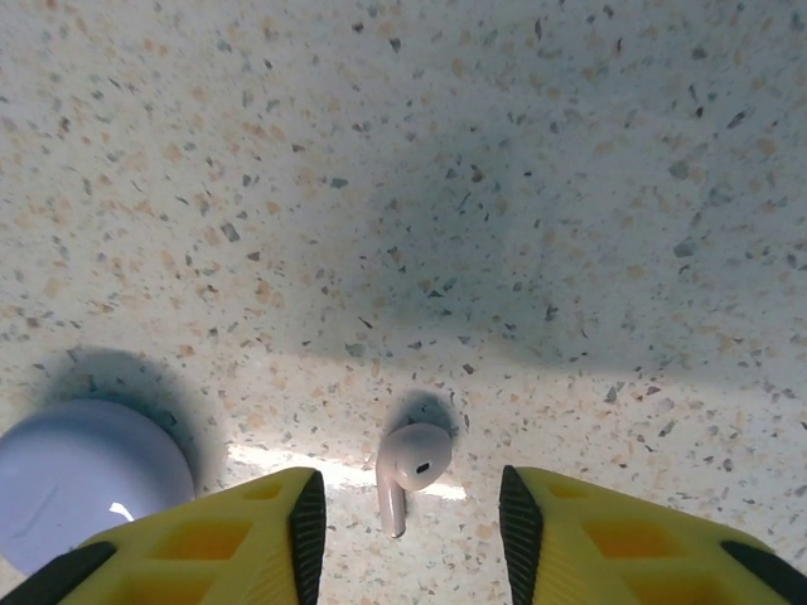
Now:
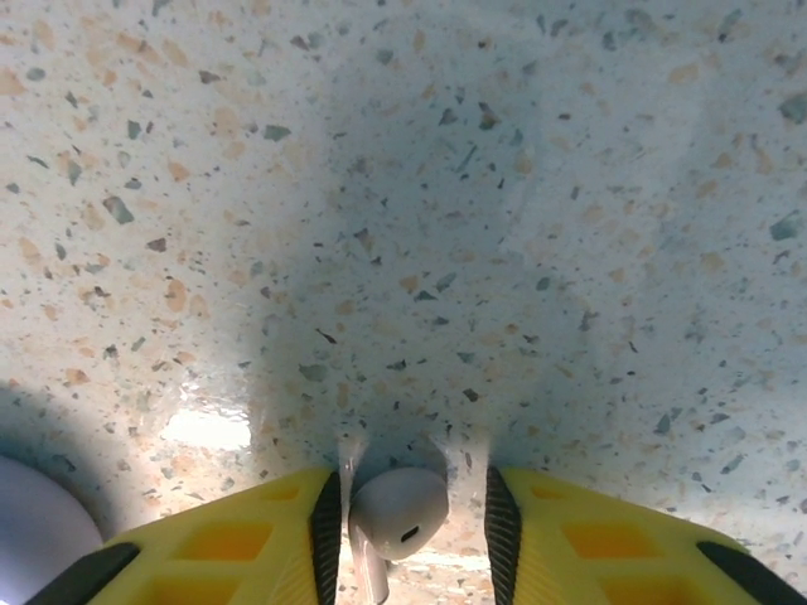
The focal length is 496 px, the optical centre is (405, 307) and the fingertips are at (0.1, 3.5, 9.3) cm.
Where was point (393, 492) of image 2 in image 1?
[410, 438]
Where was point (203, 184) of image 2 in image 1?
[288, 216]
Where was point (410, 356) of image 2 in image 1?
[424, 338]
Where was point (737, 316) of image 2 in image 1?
[657, 312]
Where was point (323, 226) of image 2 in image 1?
[366, 244]
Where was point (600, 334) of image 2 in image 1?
[560, 324]
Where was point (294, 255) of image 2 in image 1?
[346, 264]
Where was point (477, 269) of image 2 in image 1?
[471, 275]
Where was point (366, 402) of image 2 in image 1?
[392, 373]
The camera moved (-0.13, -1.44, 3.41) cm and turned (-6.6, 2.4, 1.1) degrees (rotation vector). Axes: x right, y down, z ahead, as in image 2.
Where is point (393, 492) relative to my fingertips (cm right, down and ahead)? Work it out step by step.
Match in image 1: (410, 438)
Lens distortion: small
Corrected for the turn = (410, 438) rotated by (6.6, -2.4, -1.1) degrees = (391, 379)
Shift in y = 379 - 492 = -113 px
Pixels from centre = 379 - 307 = 72 px
Depth = (focal length * move down - pixels from centre * move ahead) / shift = (496 * (-1.44) - 72 * 3.41) / (-113) = (-714.24 - 245.52) / (-113) = -959.76 / (-113) = 8.5 cm
Right of the camera = (x - centre x) * depth / focal length = (393 - 405) * 8.5 / 496 = -0.2 cm
Down from the camera = (y - centre y) * depth / focal length = (492 - 307) * 8.5 / 496 = 3.2 cm
Offset = (right, down, depth) - fingertips = (-0.2, 3.2, 8.5) - (0.1, 3.5, 9.3) = (-0.3, -0.3, -0.8) cm
Would closing now pinch that exact spot? yes
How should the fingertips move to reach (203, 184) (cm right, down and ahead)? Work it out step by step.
Match in image 1: (288, 216)
Lens distortion: small
Corrected for the turn = (288, 216) rotated by (6.6, -2.4, -1.1) degrees = (260, 157)
Shift in x = 260 - 203 = 57 px
Pixels from centre = 260 - 405 = -145 px
Depth = (focal length * move right - pixels from centre * move ahead) / shift = (496 * (-0.13) - (-145) * 3.41) / 57 = (-64.48 - (-494.45)) / 57 = 429.97 / 57 = 7.5 cm
Right of the camera = (x - centre x) * depth / focal length = (203 - 405) * 7.5 / 496 = -3.1 cm
Down from the camera = (y - centre y) * depth / focal length = (184 - 307) * 7.5 / 496 = -1.9 cm
Offset = (right, down, depth) - fingertips = (-3.1, -1.9, 7.5) - (0.1, 3.5, 9.3) = (-3.2, -5.4, -1.8) cm
Would closing now pinch that exact spot? no
